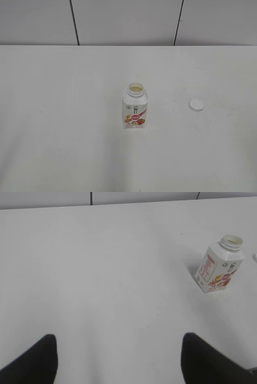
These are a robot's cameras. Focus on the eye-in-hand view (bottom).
How far left or right of the fingertips is the bottle at (218, 264) (cm)? Leave out the unit. Positive means right. Answer: 19.3
Moving forward 49 cm along where it's aimed, does the hand stay short of the bottle at (218, 264)? Reply YES or NO. Answer: NO
